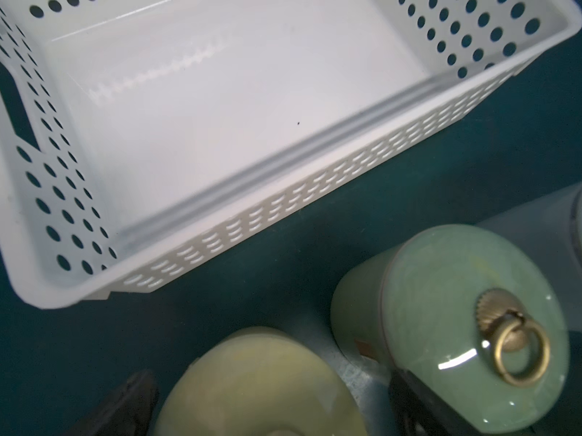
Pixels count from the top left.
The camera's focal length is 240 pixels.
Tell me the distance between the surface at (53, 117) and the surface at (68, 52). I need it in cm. 7 cm.
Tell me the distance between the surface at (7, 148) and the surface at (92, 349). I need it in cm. 12 cm.
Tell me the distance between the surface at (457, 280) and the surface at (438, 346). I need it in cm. 3 cm.
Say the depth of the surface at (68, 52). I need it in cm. 21 cm.
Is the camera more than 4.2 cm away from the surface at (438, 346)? Yes.
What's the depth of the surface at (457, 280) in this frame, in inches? 4 in.
